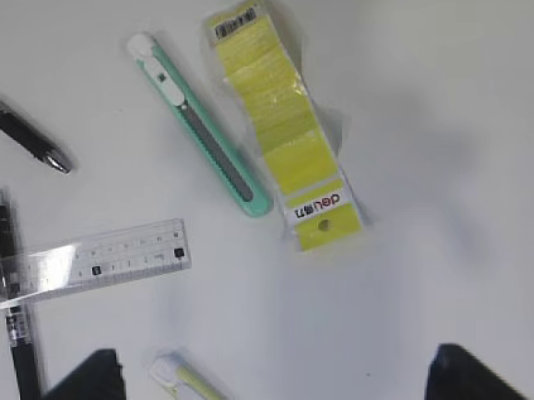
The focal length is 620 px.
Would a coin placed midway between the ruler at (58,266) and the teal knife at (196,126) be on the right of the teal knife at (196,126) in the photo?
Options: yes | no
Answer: no
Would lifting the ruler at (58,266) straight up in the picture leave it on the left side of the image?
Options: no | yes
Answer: yes
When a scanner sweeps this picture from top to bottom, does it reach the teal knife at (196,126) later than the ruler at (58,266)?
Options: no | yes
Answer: no
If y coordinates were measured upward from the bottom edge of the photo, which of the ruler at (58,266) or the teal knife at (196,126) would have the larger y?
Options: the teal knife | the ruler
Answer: the teal knife
